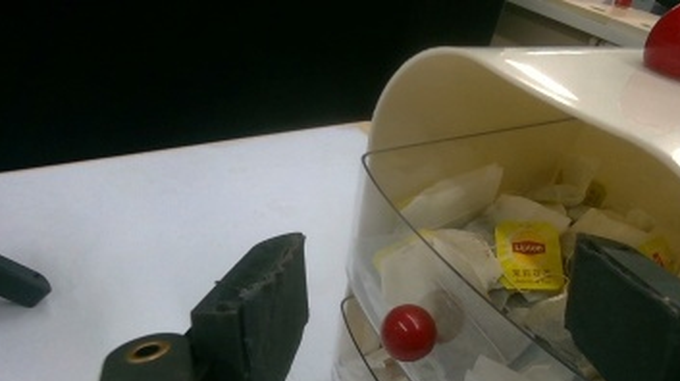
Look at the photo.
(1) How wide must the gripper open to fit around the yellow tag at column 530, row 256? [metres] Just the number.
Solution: 0.027
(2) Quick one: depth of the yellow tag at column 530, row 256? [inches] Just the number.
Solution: 6.7
